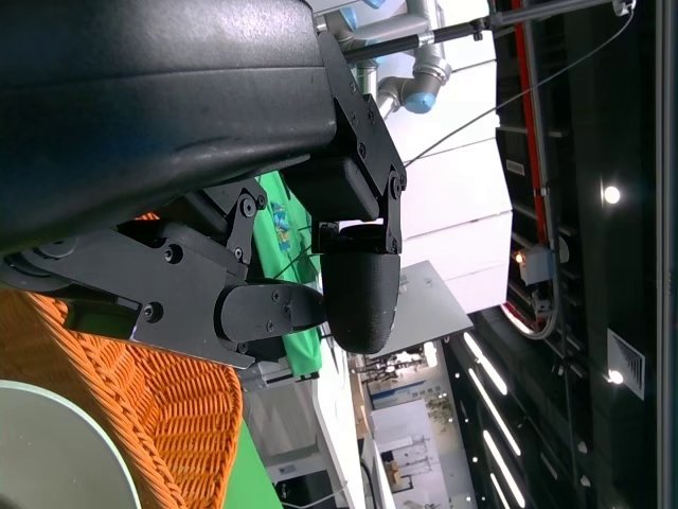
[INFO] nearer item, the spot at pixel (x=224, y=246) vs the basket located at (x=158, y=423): the spot at pixel (x=224, y=246)
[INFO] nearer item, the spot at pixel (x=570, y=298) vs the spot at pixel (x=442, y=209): the spot at pixel (x=442, y=209)
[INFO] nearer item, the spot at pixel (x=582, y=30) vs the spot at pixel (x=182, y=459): the spot at pixel (x=182, y=459)
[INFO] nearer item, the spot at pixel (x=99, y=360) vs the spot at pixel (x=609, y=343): the spot at pixel (x=99, y=360)
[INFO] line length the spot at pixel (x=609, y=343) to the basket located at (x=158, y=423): 3.9 meters
